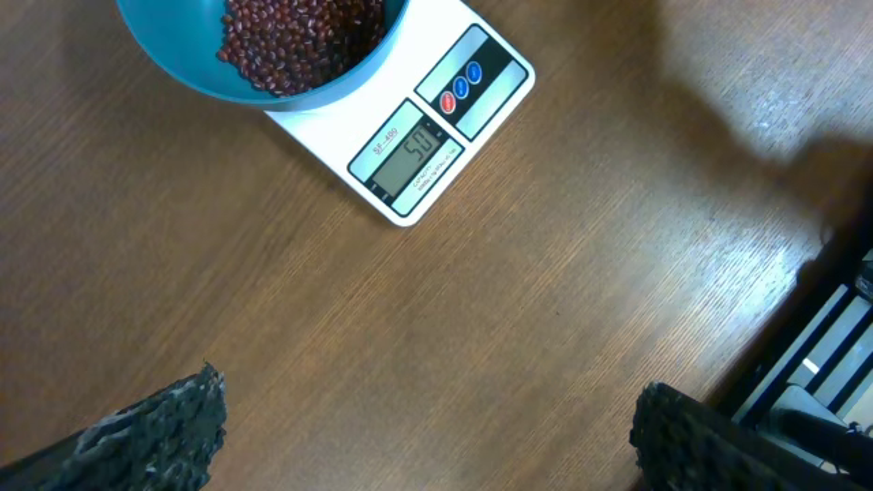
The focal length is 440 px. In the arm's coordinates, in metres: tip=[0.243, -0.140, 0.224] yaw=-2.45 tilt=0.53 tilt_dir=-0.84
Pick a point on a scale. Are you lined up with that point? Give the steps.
Scale: pixel (398, 135)
Where the gripper would land: (442, 314)
Gap right in the image ≈ -0.032 m
Gap up in the image ≈ 0.128 m
Image right, in the arm's axes = (cos(yaw), sin(yaw)) = (cos(-2.45), sin(-2.45)) = (-0.770, -0.638)
Image up, in the arm's axes = (-sin(yaw), cos(yaw)) = (0.638, -0.770)
Move = gap right × image right + gap up × image up = -0.032 × (-0.770, -0.638) + 0.128 × (0.638, -0.770) = (0.106, -0.078) m
Target = tip + move = (0.243, -0.140) + (0.106, -0.078) = (0.349, -0.218) m
Distance to move = √(0.106² + (-0.078)²) = 0.132 m
Lined up (within 0.02 m)? 0.132 ≥ 0.02, so no
